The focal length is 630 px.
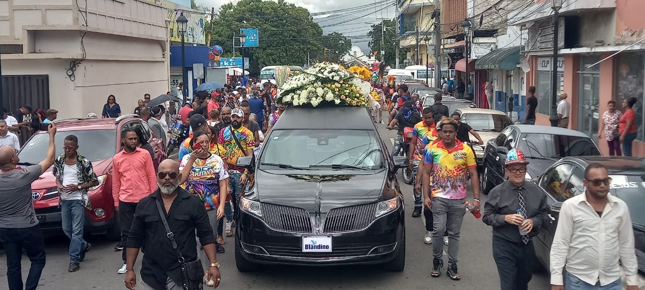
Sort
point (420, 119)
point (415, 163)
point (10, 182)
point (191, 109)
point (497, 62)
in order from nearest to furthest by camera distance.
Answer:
point (10, 182) → point (415, 163) → point (420, 119) → point (191, 109) → point (497, 62)

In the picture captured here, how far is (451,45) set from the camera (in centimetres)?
4109

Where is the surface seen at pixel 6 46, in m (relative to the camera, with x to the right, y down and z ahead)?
(-8.85, -2.76, 17.77)

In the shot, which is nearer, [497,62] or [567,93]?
[567,93]

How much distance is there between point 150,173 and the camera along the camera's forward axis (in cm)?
692

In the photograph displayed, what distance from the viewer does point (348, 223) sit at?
6.41 m

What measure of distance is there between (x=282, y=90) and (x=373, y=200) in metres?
3.90

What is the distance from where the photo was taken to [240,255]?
22.6 ft

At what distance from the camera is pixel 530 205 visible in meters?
5.12

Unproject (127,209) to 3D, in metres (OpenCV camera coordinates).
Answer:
(-2.13, 0.70, 6.91)

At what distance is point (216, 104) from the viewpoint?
53.9 ft

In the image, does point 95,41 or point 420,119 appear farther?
point 95,41

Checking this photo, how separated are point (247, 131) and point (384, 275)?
124 inches

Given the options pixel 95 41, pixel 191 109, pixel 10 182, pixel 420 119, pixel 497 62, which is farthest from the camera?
pixel 497 62

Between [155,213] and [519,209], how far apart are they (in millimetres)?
2859

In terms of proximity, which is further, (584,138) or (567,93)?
(567,93)

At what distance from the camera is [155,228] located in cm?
452

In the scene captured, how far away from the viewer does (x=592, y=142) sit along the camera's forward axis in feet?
34.4

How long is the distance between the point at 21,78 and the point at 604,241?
56.4 ft

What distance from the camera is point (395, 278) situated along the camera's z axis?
6.96 m

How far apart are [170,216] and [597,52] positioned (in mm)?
15343

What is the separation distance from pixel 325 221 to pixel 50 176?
13.4 feet

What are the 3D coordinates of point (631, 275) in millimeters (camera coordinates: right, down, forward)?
(2074, 877, 4250)
